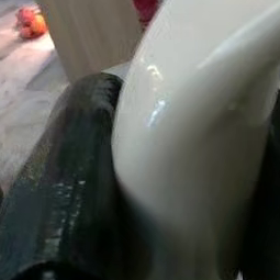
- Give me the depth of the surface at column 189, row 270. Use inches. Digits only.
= 2.8
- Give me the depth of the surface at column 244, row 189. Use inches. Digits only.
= 2.5
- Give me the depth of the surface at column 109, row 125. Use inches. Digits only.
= 2.6
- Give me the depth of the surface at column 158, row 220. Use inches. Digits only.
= 2.5
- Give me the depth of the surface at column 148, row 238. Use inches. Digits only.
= 2.6
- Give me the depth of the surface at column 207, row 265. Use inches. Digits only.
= 2.9
